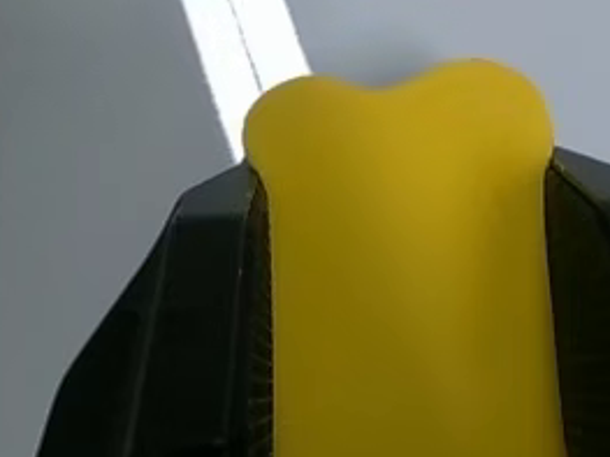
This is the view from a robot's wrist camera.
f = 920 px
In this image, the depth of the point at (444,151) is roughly 92 mm.
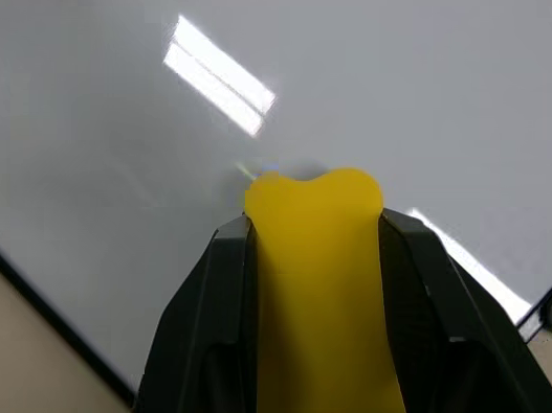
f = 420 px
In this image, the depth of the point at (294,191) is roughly 96 mm.
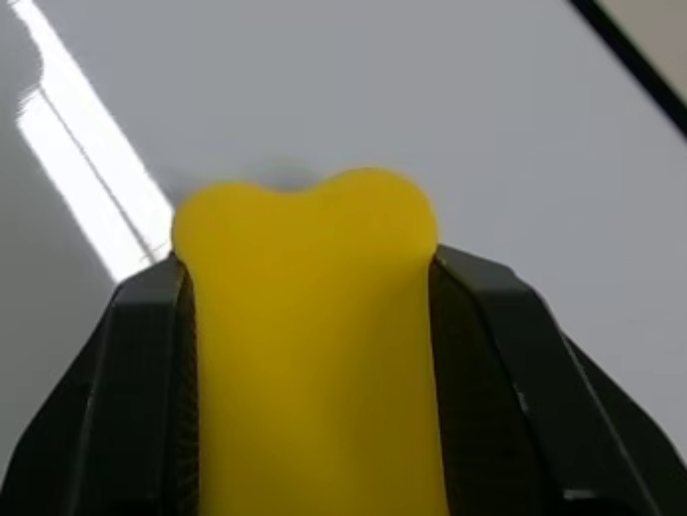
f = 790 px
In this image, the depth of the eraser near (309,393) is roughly 86 mm.
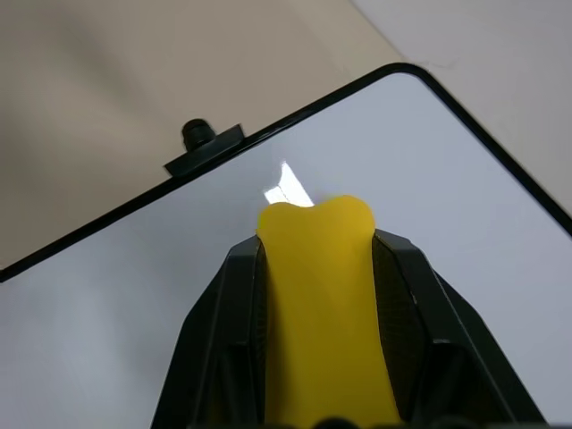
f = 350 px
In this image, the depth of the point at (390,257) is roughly 80 mm.
